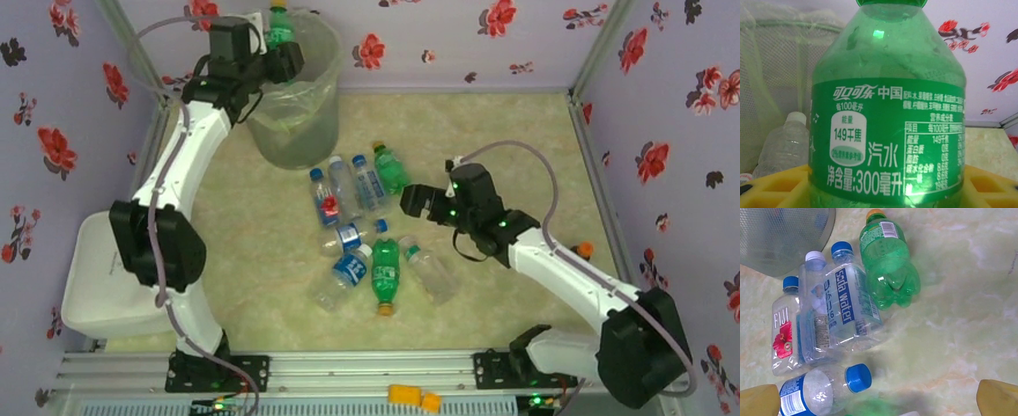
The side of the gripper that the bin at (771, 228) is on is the left.
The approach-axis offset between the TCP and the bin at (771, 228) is 25 cm.
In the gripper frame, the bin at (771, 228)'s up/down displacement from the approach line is 7 cm up.
